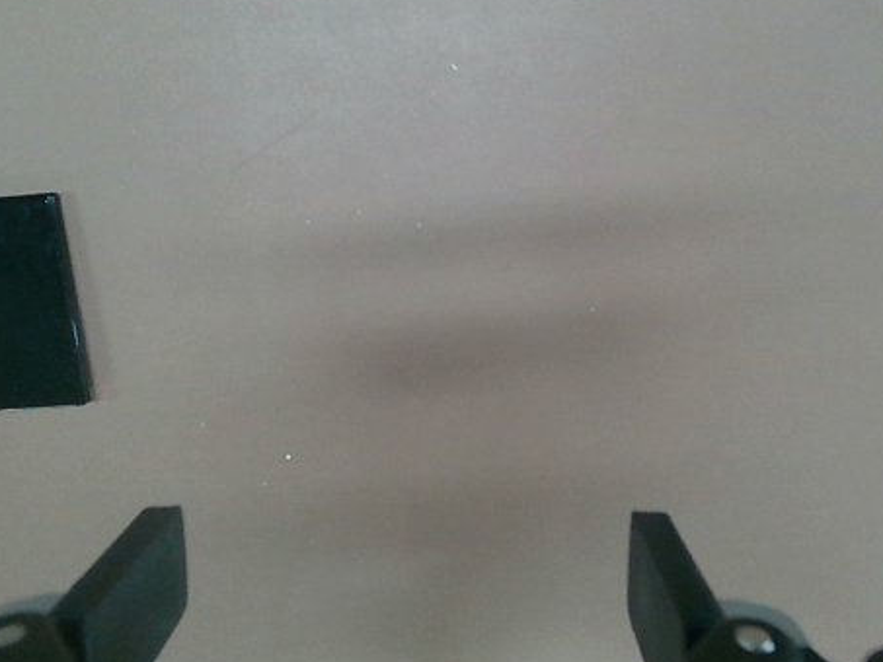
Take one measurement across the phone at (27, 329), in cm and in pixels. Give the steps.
True size ≈ 15.6 cm
Opposite edges: (5, 197), (41, 406)
Size in pixels = √((41 - 5)² + (406 - 197)²) = 212 px
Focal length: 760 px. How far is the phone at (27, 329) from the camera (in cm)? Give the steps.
Distance = focal length × true size / size in pixels = 760 × 15.6 / 212 = 55.9 cm
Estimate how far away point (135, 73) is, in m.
0.519
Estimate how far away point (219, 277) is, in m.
0.548
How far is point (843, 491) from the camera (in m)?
0.594
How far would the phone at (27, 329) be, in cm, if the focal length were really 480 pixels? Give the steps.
Distance = focal length × true size / size in pixels = 480 × 15.6 / 212 = 35.3 cm
